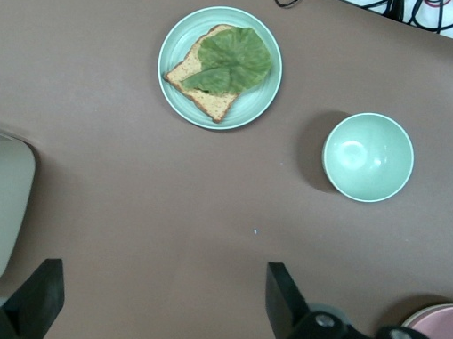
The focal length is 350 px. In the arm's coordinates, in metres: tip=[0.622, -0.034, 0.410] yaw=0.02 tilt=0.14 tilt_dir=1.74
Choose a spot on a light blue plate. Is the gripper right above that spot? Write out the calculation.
Light blue plate: at (254, 101)
Where the gripper would land: (186, 200)
Offset right in the picture ≈ 0.113 m
Offset up in the picture ≈ 0.162 m
Picture right, in the arm's axes = (cos(yaw), sin(yaw)) = (cos(0.02), sin(0.02)) = (1.000, 0.020)
Picture up, in the arm's axes = (-sin(yaw), cos(yaw)) = (-0.020, 1.000)
Move = offset right * picture right + offset up * picture up = 0.113 * (1.000, 0.020) + 0.162 * (-0.020, 1.000) = (0.110, 0.164) m
Target = tip + move = (0.622, -0.034) + (0.110, 0.164) = (0.732, 0.130) m
Distance to move = sqrt(0.110^2 + 0.164^2) = 0.197 m
Lined up (within 0.02 m)? 0.197 >= 0.02, so no
